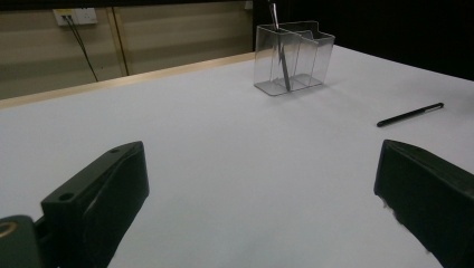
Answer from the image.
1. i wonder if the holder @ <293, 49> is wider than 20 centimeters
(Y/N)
N.
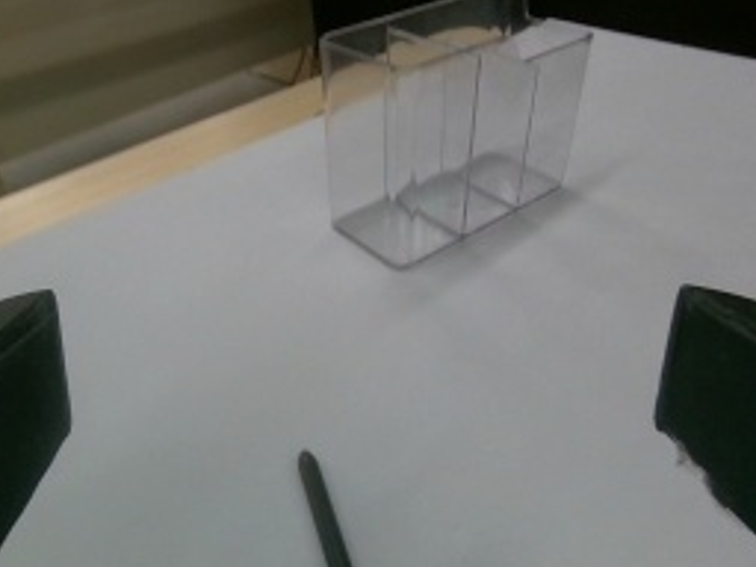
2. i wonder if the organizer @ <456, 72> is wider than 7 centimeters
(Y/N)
Y.
